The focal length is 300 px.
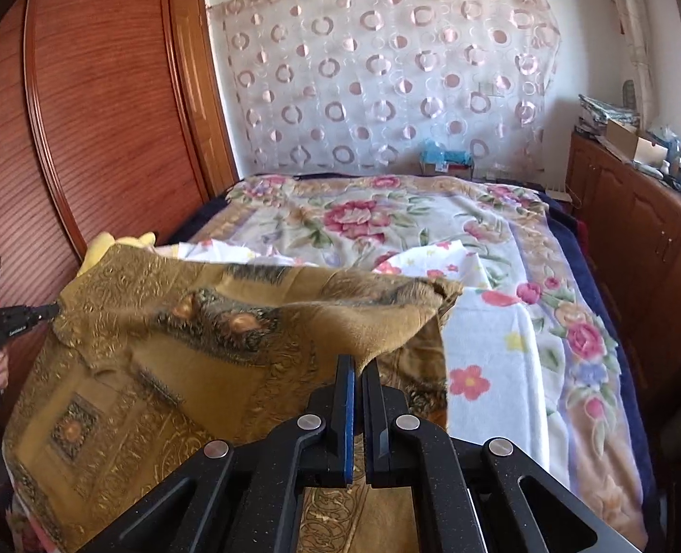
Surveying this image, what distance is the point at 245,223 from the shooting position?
3.501ft

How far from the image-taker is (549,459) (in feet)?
1.06

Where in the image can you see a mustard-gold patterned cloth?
[202,346]

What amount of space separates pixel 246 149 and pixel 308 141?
513 millimetres

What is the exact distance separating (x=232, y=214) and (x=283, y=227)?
255 mm

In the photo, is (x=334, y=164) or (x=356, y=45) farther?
(x=334, y=164)

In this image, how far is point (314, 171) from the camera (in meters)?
2.02

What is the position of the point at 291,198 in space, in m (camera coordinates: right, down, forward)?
(-0.208, -0.330, 1.226)

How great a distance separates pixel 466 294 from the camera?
0.987 feet

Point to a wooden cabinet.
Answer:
(649,249)

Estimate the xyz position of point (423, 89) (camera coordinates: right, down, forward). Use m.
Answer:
(0.476, -1.119, 1.477)

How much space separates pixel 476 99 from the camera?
4.596ft

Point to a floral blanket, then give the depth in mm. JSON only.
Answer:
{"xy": [405, 231], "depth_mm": 913}

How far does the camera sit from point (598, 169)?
1.04 metres

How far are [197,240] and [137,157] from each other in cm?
43.0

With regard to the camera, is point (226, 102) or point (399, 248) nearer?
point (399, 248)

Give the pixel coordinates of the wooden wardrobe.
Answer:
(107,118)

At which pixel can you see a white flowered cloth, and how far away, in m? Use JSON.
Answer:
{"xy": [494, 337], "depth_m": 0.251}

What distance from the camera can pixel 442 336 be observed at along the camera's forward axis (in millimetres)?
264

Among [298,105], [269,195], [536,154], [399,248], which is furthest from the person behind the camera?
[298,105]

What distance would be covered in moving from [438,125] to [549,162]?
2.461 feet

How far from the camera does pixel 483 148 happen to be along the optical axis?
1.55 metres
